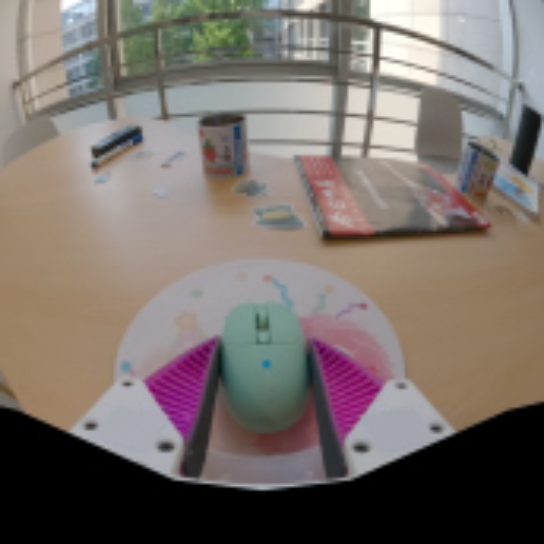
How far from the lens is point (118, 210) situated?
1.120 feet

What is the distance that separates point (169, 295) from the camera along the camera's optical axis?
0.242 m

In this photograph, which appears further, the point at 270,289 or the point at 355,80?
the point at 355,80

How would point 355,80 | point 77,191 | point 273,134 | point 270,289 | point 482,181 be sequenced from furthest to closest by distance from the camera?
point 273,134 > point 355,80 > point 77,191 > point 482,181 > point 270,289

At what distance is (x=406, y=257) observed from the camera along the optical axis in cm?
28.3

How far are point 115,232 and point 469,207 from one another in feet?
1.694

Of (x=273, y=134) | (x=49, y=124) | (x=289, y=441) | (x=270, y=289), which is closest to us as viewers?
(x=289, y=441)

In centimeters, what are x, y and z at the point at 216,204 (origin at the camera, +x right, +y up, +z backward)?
(-7.2, 8.8, -34.8)

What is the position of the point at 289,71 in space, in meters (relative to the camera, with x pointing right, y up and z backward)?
(0.117, 1.203, -1.351)

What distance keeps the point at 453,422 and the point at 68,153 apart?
34.78 inches

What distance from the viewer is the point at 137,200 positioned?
0.356m

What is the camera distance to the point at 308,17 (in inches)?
40.36

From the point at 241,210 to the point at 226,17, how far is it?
4.966ft

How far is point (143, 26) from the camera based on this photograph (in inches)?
39.38

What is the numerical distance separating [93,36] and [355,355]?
7.074ft

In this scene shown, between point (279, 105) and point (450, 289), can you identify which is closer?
point (450, 289)

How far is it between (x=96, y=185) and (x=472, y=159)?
2.121 ft

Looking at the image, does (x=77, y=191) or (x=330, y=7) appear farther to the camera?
(x=330, y=7)

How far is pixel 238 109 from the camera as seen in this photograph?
1.496 meters

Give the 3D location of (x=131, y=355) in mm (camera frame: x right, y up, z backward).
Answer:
(-113, -71, -197)

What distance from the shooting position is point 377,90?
4.442 feet

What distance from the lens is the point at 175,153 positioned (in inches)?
18.33

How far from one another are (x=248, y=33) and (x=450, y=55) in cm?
140.4
